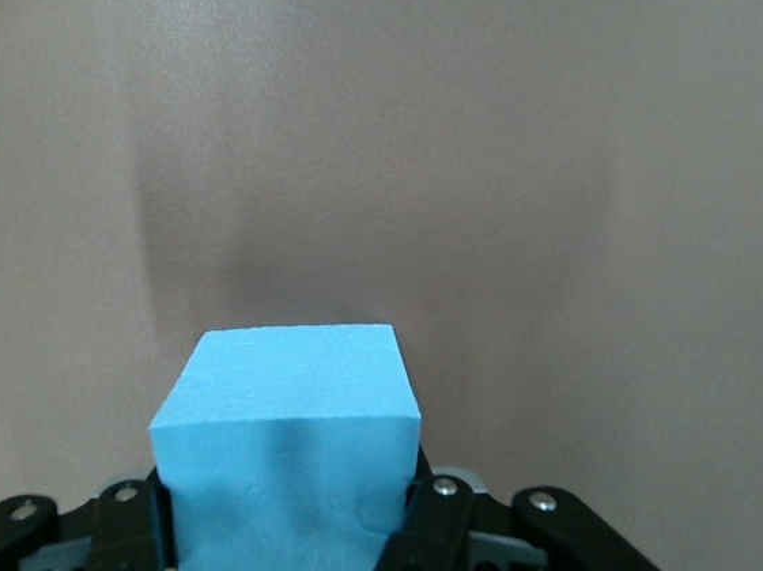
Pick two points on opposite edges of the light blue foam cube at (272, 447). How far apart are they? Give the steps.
Physical size ~ 5.7 cm
Endpoints: (154, 447), (416, 447)
Apparent size = 416 - 154 = 262 px
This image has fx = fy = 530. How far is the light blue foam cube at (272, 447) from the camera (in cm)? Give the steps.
Depth = focal length * physical size / apparent size = 530 * 5.7 / 262 = 11.5 cm
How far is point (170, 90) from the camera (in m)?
0.157
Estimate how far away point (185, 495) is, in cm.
11.4
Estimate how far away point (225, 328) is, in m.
0.172
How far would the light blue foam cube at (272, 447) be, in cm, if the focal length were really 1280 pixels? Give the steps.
Depth = focal length * physical size / apparent size = 1280 * 5.7 / 262 = 27.8 cm
